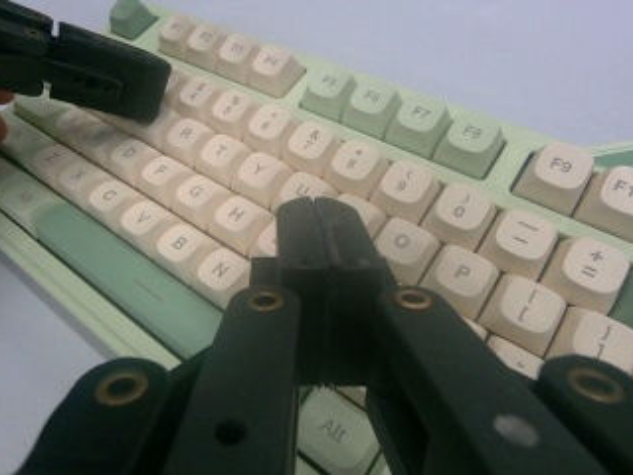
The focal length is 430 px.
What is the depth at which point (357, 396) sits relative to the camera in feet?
0.38

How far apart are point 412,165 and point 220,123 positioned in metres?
0.08

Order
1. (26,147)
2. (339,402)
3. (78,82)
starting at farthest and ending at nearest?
(26,147) > (78,82) > (339,402)

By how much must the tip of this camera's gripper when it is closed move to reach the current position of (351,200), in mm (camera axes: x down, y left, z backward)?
(-19, -11, -30)

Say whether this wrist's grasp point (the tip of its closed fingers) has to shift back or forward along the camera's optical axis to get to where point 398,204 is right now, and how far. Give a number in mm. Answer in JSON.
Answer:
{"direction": "forward", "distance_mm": 27}

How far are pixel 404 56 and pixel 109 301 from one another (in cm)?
19.0

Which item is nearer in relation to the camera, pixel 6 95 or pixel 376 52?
pixel 6 95

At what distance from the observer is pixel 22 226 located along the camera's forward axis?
15.7 cm

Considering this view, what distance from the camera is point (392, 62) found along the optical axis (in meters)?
0.23

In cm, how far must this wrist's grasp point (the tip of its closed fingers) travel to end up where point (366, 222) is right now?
3.2

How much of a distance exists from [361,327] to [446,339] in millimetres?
19

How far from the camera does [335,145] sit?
6.09 inches

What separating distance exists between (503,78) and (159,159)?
0.17m

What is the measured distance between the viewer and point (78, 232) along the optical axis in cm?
14.9

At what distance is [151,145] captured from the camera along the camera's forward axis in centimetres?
17.2

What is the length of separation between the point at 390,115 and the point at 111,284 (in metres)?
0.11

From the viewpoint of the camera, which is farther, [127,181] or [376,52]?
[376,52]

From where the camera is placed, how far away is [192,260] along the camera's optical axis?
0.448 ft

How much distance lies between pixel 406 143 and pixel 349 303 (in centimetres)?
9.5

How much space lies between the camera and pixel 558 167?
13.7 cm

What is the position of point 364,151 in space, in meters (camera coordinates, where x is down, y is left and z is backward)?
(-0.029, -0.016, -0.149)

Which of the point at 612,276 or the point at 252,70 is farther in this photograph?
the point at 252,70

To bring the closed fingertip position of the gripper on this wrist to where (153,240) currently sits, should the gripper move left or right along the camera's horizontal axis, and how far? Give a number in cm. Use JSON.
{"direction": "left", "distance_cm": 5.5}

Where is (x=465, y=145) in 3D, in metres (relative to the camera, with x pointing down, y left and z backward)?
(-0.030, -0.049, -0.145)

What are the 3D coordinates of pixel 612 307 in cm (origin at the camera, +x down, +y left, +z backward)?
(1.9, -8.0, -12.2)

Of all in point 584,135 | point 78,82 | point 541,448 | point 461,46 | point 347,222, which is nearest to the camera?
point 541,448

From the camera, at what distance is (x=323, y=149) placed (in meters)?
0.15
